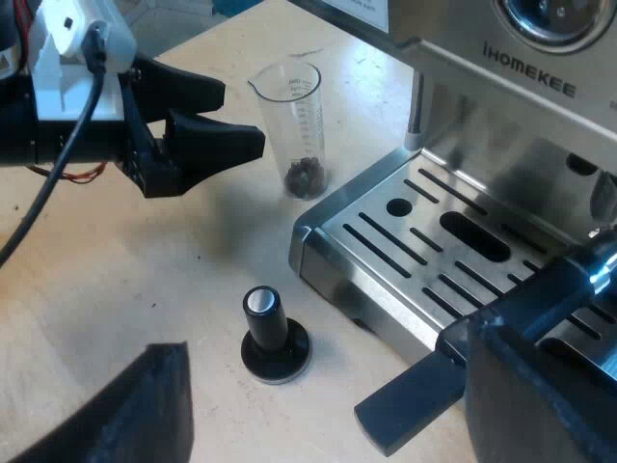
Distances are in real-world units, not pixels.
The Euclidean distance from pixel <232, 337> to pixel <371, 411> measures 22.8 cm.
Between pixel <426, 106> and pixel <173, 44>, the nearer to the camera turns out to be pixel <426, 106>.
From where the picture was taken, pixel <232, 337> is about 44.6 cm away.
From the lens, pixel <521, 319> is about 25.2 cm away.
